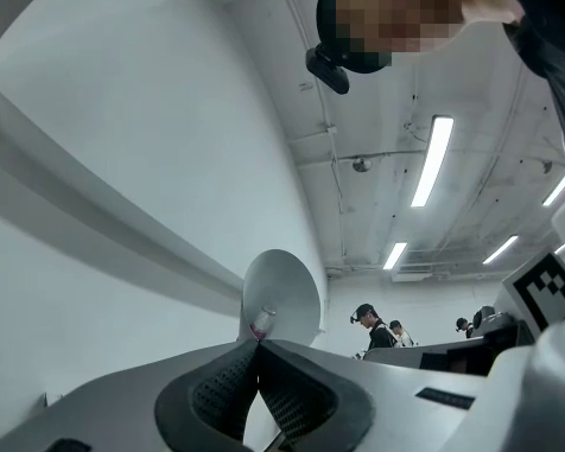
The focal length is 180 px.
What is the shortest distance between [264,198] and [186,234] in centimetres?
63.9

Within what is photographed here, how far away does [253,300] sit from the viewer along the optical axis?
0.25 metres

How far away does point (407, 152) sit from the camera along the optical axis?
1.79m

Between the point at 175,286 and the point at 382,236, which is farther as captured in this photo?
the point at 382,236

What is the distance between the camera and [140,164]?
0.34m

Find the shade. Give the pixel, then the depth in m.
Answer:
(285,293), 0.290 m

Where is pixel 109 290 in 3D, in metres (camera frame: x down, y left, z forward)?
(0.161, 0.464, 0.331)

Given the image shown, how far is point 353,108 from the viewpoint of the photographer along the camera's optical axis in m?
1.66

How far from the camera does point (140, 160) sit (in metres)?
0.34

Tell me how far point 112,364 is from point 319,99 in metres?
2.12

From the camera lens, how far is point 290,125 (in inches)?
68.00

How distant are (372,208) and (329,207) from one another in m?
0.80

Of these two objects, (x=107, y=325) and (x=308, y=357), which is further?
(x=107, y=325)

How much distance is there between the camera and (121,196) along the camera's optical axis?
0.30 m

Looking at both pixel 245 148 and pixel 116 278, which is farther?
pixel 245 148

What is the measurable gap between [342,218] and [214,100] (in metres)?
2.68

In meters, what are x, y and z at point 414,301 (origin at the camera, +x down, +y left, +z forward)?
(1.895, -3.621, 4.064)

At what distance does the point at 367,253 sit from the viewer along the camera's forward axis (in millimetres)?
3989
